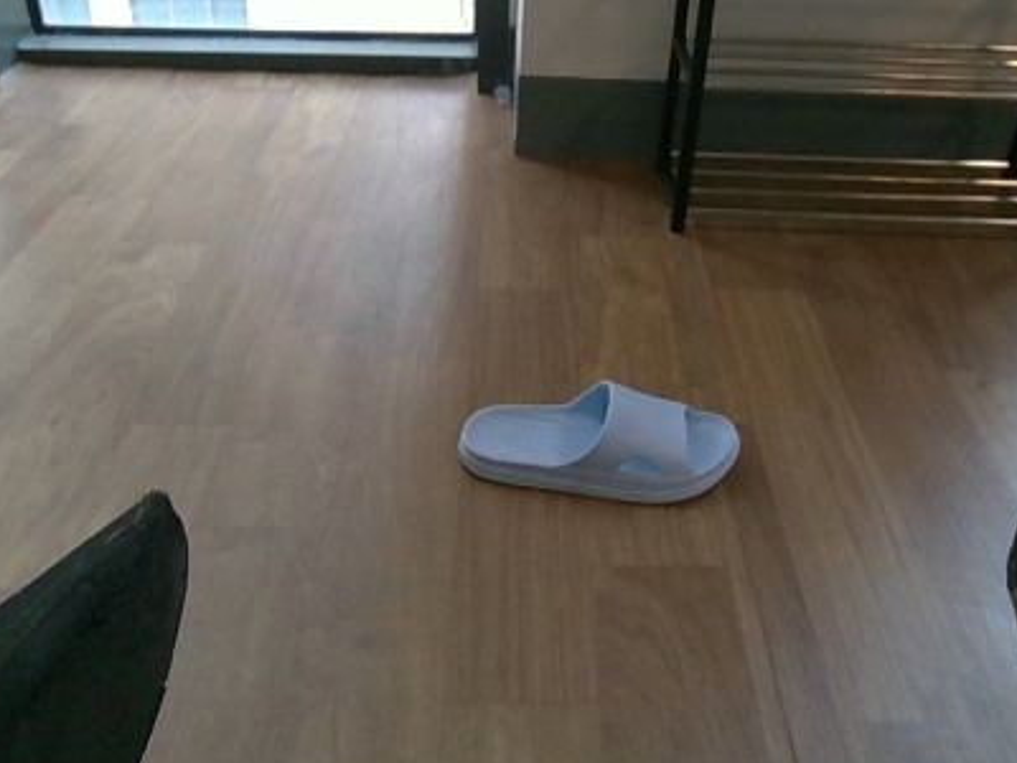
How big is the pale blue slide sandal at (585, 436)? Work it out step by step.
Physical span ~ 22.6 cm
Endpoints: (468, 420), (735, 458)
Span in the image = sqrt((735 - 468)**2 + (458 - 420)**2) = 270 px
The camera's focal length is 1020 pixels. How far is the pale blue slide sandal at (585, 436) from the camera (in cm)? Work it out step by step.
Distance = focal length * physical span / span in the image = 1020 * 22.6 / 270 = 85.4 cm
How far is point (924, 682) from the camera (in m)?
0.692
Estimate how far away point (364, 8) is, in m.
1.884
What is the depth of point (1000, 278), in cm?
115.7
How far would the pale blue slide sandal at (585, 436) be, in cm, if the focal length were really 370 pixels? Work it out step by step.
Distance = focal length * physical span / span in the image = 370 * 22.6 / 270 = 31.0 cm
